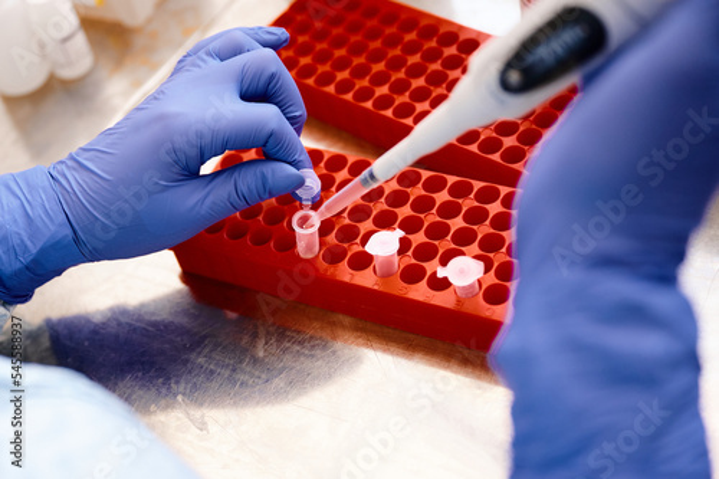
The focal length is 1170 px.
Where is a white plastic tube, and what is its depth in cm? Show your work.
Position in the image: (307, 233)
Edges: (304, 210), (309, 256)
Span in the image = √((309 - 304)² + (256 - 210)²) = 46 px
Real span ≈ 2.1 cm
Depth = focal length · real span / span in the image = 1170 · 2.1 / 46 = 53.4 cm
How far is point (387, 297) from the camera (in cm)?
51.6
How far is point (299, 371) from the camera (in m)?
0.522
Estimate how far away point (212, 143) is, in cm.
51.6
